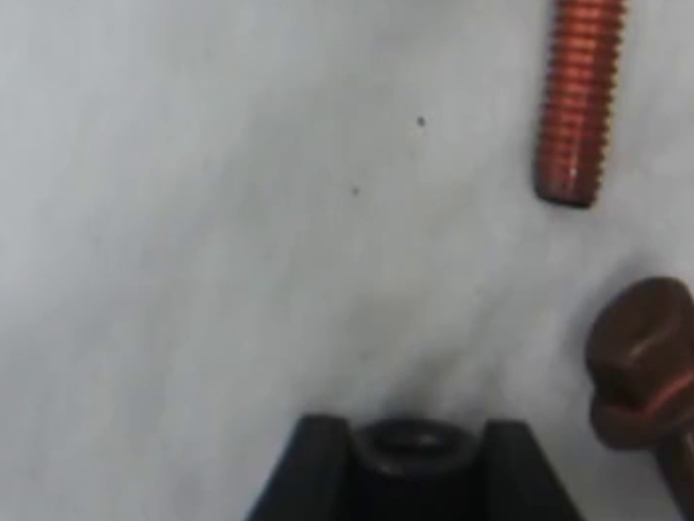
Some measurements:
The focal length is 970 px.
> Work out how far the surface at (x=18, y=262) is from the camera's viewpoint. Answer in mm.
115 millimeters.
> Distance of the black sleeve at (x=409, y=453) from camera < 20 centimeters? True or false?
true
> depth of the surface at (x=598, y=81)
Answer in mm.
Its depth is about 112 millimeters.
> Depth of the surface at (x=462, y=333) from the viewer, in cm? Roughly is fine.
It's roughly 13 centimeters from the lens.
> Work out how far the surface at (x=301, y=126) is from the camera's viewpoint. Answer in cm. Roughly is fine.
I'd estimate 12 centimeters.
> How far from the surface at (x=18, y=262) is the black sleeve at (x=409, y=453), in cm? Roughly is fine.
5 centimeters
